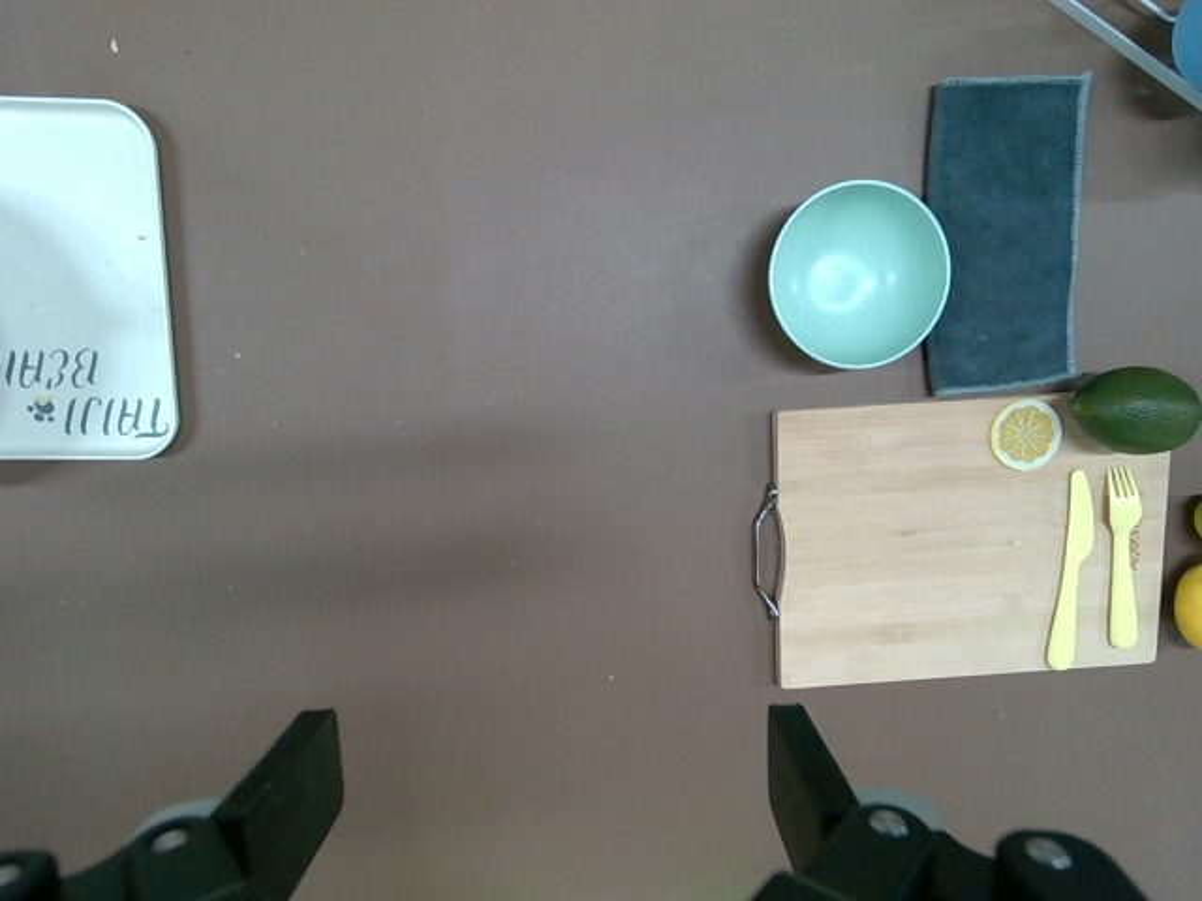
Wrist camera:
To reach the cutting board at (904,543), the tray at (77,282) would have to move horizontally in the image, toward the right.
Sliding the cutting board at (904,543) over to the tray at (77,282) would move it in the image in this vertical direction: up.
